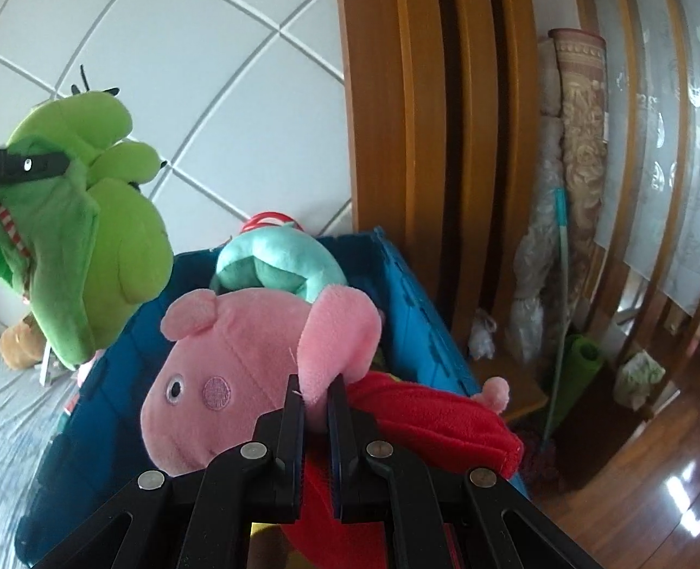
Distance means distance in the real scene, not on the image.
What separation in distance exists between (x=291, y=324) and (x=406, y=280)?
0.32 meters

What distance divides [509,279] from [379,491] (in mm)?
977

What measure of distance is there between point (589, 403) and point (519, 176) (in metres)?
0.89

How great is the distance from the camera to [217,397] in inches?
5.14

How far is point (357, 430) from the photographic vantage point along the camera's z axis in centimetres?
8.7

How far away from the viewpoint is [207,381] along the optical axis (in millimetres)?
133

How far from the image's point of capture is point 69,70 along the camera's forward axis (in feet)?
1.60

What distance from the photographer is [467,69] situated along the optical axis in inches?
23.88

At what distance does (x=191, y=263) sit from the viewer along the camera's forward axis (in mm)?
587

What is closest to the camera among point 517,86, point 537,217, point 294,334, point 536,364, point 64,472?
point 294,334

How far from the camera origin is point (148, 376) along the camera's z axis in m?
0.40

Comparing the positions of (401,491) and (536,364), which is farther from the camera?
(536,364)

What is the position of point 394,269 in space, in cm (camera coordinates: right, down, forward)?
(6.5, -2.2, 48.1)

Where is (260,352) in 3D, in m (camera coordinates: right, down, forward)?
(-0.037, 0.028, 0.134)

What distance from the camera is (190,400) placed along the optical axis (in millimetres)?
131

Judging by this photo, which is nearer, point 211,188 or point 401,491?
point 401,491

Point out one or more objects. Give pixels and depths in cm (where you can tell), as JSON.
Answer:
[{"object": "red dress", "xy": [430, 423]}, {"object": "wooden floor", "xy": [648, 495]}, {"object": "teal plush", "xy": [279, 267], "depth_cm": 45.9}, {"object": "blue bin", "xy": [425, 300], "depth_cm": 40.6}]

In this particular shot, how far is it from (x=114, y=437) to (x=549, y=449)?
1.57 m
